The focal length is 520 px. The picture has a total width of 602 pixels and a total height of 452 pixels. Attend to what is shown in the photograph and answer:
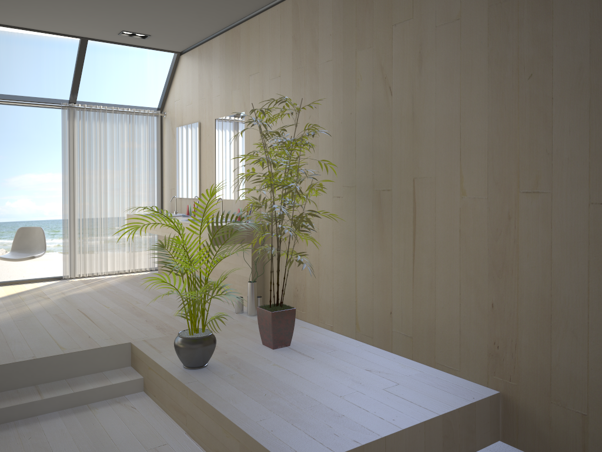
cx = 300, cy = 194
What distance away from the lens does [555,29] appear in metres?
2.55

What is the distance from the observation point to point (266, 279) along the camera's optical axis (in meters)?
4.80

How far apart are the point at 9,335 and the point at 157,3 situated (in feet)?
9.86

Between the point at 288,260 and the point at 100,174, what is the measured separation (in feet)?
12.3

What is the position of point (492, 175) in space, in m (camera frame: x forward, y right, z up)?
(2.85, 1.05, 0.11)

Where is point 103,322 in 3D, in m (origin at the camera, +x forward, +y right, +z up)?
(4.27, -1.62, -1.05)

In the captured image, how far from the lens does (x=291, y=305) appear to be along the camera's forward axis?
4.46 meters

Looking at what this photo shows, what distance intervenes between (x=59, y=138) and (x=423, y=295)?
579 inches

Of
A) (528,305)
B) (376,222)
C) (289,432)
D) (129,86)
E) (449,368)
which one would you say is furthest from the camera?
(129,86)

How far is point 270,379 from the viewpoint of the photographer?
3002 millimetres

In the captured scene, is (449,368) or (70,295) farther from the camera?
(70,295)

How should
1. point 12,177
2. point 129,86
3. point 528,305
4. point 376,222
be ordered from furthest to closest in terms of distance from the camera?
point 129,86 > point 12,177 > point 376,222 > point 528,305

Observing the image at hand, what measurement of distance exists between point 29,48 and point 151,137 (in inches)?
425

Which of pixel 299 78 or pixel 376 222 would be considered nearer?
pixel 376 222

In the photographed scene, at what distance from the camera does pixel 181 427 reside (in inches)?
117

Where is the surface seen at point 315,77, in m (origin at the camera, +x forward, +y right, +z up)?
(4.15, 0.11, 0.94)

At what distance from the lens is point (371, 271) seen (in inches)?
144

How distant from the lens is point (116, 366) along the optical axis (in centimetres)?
367

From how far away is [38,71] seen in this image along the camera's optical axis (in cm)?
1516

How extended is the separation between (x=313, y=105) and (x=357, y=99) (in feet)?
1.72

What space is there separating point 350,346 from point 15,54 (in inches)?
591

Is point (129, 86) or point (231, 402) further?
point (129, 86)

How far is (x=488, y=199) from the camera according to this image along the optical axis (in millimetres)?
2870
